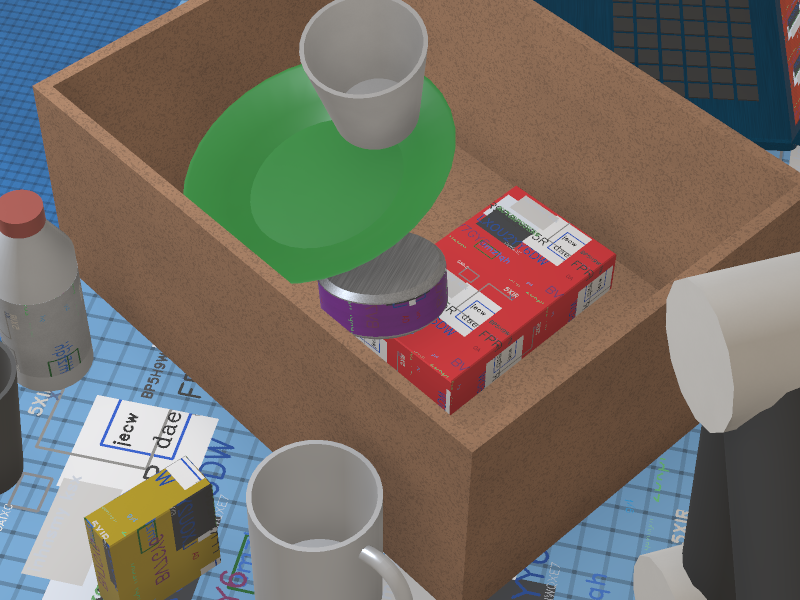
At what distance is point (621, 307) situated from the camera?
4.052 feet

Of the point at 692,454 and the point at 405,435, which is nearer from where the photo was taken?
the point at 405,435

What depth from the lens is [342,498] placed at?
3.492 feet

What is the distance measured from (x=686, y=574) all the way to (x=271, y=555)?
0.824 feet

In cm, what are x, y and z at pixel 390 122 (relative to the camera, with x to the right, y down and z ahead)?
(-0.6, -11.6, 114.8)

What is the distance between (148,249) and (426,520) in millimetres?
259

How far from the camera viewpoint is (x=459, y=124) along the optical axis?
4.350ft

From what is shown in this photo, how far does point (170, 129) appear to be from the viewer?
1.241 metres

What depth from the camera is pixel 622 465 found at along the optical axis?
1113 millimetres

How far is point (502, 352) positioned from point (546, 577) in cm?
16.2

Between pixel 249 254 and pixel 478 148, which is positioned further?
pixel 478 148

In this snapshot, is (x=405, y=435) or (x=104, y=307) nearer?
(x=405, y=435)

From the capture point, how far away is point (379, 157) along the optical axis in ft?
3.926

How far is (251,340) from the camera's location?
1.083 m

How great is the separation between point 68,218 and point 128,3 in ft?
5.889

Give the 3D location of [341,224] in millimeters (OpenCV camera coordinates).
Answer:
(-39, -50, 1173)

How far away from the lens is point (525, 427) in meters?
0.972
